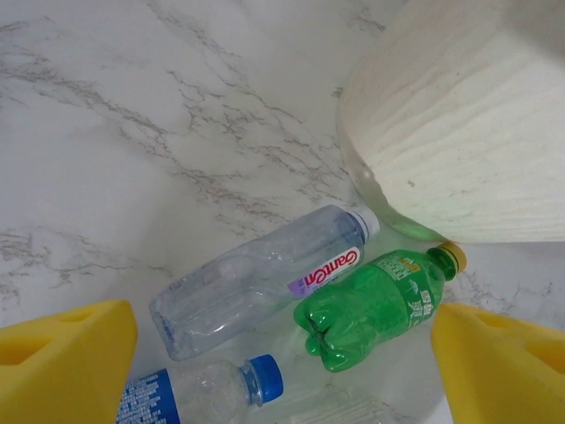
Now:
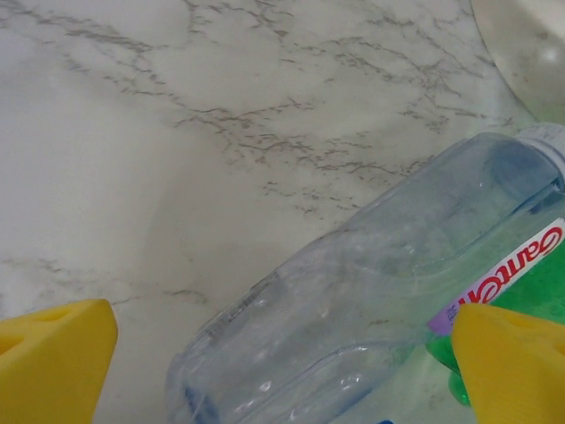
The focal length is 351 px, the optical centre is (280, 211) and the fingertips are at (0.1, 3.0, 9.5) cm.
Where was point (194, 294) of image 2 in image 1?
[165, 271]
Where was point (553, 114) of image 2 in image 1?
[373, 203]
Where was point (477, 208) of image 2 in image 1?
[318, 237]
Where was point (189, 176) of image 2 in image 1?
[175, 204]
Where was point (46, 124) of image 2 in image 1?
[100, 161]
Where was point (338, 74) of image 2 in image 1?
[265, 164]
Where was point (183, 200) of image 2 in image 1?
[169, 217]
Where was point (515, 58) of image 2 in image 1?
[355, 173]
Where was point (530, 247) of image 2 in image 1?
[340, 258]
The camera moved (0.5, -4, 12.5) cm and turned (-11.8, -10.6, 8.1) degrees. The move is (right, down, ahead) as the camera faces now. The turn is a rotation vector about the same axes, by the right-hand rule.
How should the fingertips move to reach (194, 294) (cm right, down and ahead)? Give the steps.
In image 1: (165, 271)
Lens distortion: small
Corrected for the turn = (165, 271) rotated by (11.8, 10.6, -8.1) degrees = (239, 207)
Disparity in y = 207 - 294 = -87 px
Pixels from centre = 207 - 211 = -4 px
Depth = (focal length * move down - pixels from centre * move ahead) / disparity = (351 * (-4) - (-4) * 12.5) / (-87) = (-1404 - (-50)) / (-87) = -1354 / (-87) = 15.6 cm
Right of the camera = (x - centre x) * depth / focal length = (194 - 280) * 15.6 / 351 = -3.8 cm
Down from the camera = (y - centre y) * depth / focal length = (294 - 211) * 15.6 / 351 = 3.7 cm
From the fingertips = (right, down, depth) - fingertips = (-3.8, 3.7, 15.6) - (0.1, 3.0, 9.5) = (-3.9, 0.7, 6.1) cm
Between the fingers? no
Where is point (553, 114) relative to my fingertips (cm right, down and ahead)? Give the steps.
In image 1: (373, 203)
Lens distortion: small
Corrected for the turn = (373, 203) rotated by (11.8, 10.6, -8.1) degrees = (443, 107)
Disparity in x = 443 - 553 = -110 px
Pixels from centre = 443 - 280 = 163 px
Depth = (focal length * move right - pixels from centre * move ahead) / disparity = (351 * 0.5 - 163 * 12.5) / (-110) = (175.5 - 2037.5) / (-110) = -1862 / (-110) = 16.9 cm
Right of the camera: about 13.3 cm
Down from the camera: about -4.7 cm
From the fingertips = (right, down, depth) - fingertips = (13.3, -4.7, 16.9) - (0.1, 3.0, 9.5) = (13.2, -7.7, 7.4) cm
Between the fingers? no
